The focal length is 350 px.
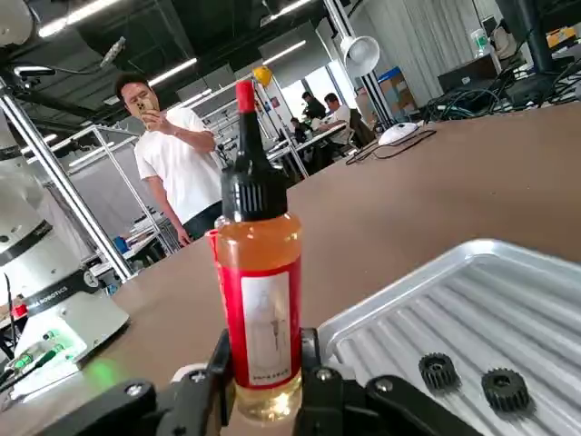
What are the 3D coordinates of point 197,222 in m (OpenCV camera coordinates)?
(-0.536, 0.019, 2.001)

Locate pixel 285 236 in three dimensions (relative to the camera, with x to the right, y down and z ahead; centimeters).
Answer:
(-0.2, 0.6, 11.5)

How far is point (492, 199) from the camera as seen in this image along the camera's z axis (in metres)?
0.433

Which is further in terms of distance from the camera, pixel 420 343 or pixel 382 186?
pixel 382 186

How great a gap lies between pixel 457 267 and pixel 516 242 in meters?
0.061

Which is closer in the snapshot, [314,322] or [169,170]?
[314,322]

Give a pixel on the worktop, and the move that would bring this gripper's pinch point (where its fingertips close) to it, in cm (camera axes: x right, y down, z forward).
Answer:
(409,200), offset (20.3, -8.6, 42.2)

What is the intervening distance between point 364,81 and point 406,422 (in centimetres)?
131.5

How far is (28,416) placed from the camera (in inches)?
21.10

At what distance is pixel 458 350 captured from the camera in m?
0.243

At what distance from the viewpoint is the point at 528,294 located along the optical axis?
25.6cm

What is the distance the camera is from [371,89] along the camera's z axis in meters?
1.271

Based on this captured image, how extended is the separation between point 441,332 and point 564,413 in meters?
0.094

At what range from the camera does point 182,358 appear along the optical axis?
0.458 m

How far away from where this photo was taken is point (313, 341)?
135 mm

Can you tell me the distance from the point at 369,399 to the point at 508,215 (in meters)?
0.354

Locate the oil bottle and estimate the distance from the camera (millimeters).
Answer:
(257, 273), 114 millimeters

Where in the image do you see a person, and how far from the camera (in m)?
(176, 159), 1.954 m

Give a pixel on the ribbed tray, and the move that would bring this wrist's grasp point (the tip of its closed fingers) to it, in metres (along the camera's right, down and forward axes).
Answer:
[508, 292], offset (0.176, 0.001, 0.114)

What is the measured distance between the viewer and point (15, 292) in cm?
62.9

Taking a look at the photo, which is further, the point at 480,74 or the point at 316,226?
the point at 480,74
